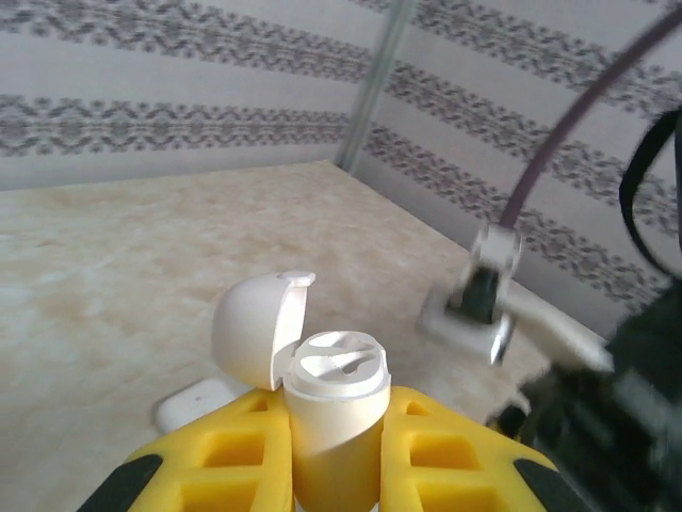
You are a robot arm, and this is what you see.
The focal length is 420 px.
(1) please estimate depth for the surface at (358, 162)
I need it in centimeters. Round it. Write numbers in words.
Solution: Ninety-seven centimetres
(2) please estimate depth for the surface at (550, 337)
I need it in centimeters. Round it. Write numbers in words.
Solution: Eighteen centimetres
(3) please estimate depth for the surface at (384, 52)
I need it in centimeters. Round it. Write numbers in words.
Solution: Eighty-five centimetres
